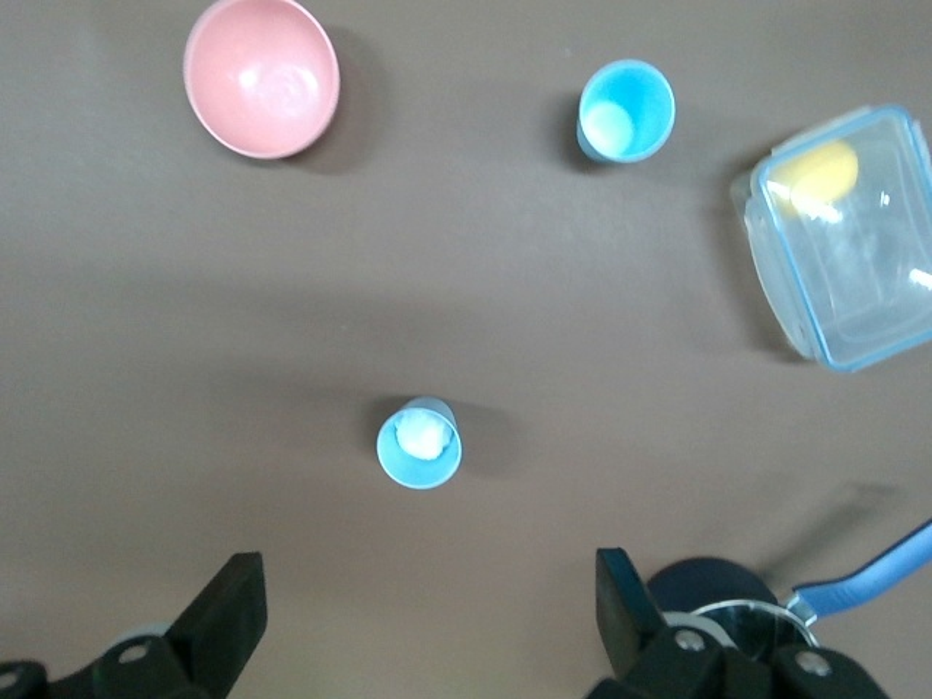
(1) What's the distance from the claw tips to the cup seen at (418, 447)? Tell me briefly.
Solution: approx 40.4 cm
